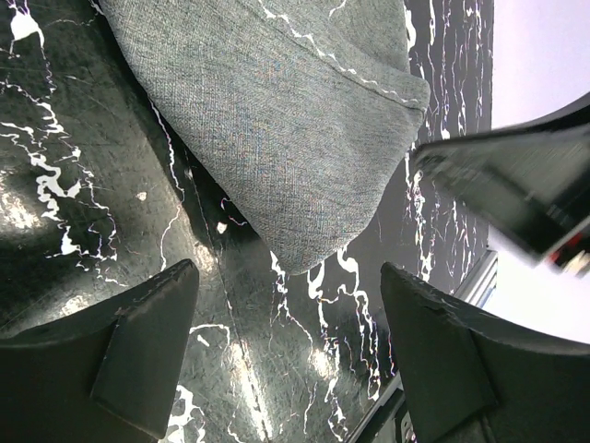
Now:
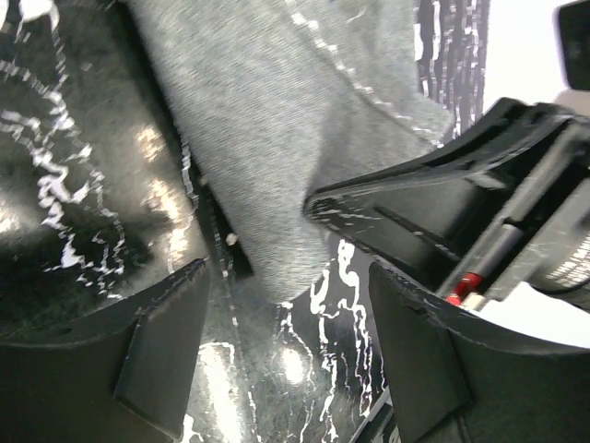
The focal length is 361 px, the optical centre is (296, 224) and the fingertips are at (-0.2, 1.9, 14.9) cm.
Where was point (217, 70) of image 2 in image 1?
[191, 65]
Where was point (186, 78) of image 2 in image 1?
[163, 74]
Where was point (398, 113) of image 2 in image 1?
[385, 89]
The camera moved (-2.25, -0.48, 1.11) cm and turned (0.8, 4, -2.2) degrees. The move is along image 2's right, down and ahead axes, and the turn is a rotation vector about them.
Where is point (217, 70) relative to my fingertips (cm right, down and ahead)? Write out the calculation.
In image 1: (191, 65)
Lens distortion: small
Corrected for the turn = (191, 65) rotated by (-0.8, -4, 2.2) degrees = (170, 63)
Parallax in x = 170 − 217 = -47 px
Pixels from centre = 170 − 296 = -126 px
Depth = (focal length × move right − pixels from centre × move ahead) / parallax = (361 × (-2.25) − (-126) × 1.11) / (-47) = (-812.25 − (-139.86)) / (-47) = -672.39 / (-47) = 14.3 cm
Right of the camera = (x − centre x) × depth / focal length = (217 − 296) × 14.3 / 361 = -3.1 cm
Down from the camera = (y − centre y) × depth / focal length = (70 − 224) × 14.3 / 361 = -6.1 cm
Offset = (right, down, depth) − fingertips = (-3.1, -6.1, 14.3) − (-0.2, 1.9, 14.9) = (-2.9, -8.0, -0.6) cm
Between the fingers? no
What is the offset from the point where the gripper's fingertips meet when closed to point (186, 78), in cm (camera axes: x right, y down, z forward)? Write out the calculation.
In image 1: (163, 74)
Lens distortion: small
Corrected for the turn = (163, 74) rotated by (-0.8, -4, 2.2) degrees = (140, 70)
Parallax in x = 140 − 186 = -46 px
Pixels from centre = 140 − 296 = -156 px
Depth = (focal length × move right − pixels from centre × move ahead) / parallax = (361 × (-2.25) − (-156) × 1.11) / (-46) = (-812.25 − (-173.16)) / (-46) = -639.09 / (-46) = 13.9 cm
Right of the camera = (x − centre x) × depth / focal length = (186 − 296) × 13.9 / 361 = -4.2 cm
Down from the camera = (y − centre y) × depth / focal length = (78 − 224) × 13.9 / 361 = -5.6 cm
Offset = (right, down, depth) − fingertips = (-4.2, -5.6, 13.9) − (-0.2, 1.9, 14.9) = (-4.0, -7.5, -1.0) cm
Between the fingers? no
